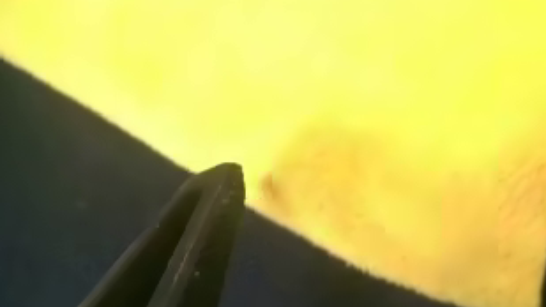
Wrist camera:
* **the yellow towel at pixel (403, 48) range from camera (inches):** 4.7
* **viewer distance to point (96, 207) (inches):** 6.6
* **Euclidean the yellow towel at pixel (403, 48)–point (529, 89) (inches):** 1.1
